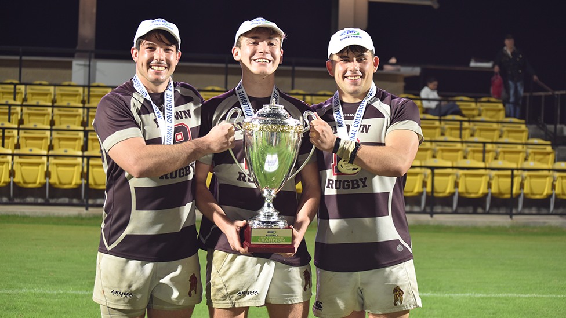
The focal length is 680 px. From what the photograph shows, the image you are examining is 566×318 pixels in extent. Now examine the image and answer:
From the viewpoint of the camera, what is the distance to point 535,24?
18750 millimetres

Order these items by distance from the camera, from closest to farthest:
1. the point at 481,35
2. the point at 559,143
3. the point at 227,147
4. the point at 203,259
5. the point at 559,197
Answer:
the point at 227,147 → the point at 203,259 → the point at 559,197 → the point at 559,143 → the point at 481,35

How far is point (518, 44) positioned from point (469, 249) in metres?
11.9

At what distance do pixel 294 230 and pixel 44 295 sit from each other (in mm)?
3401

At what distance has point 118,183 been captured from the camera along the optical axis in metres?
3.11

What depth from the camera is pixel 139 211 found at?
10.1 feet

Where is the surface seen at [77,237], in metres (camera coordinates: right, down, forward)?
(-2.48, 0.95, 8.27)

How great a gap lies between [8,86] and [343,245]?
12303 mm

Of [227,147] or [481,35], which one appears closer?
[227,147]

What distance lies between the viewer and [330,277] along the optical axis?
3193 mm

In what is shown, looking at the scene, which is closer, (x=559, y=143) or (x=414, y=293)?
(x=414, y=293)

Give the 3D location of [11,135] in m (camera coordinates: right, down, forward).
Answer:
(-4.45, -0.39, 11.19)

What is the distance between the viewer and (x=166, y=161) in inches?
115

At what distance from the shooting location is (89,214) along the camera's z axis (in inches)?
382

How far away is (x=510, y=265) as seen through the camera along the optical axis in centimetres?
760

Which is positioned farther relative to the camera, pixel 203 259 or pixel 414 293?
pixel 203 259

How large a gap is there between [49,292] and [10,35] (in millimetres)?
14312

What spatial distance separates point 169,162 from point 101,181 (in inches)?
297

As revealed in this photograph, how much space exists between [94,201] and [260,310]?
18.3 ft

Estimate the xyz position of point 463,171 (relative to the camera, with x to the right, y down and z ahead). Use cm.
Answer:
(287, 20, 1084)

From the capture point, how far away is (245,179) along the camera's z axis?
320 cm

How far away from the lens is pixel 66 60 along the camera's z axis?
15.1 metres

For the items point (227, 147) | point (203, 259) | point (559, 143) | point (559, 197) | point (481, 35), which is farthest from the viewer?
point (481, 35)
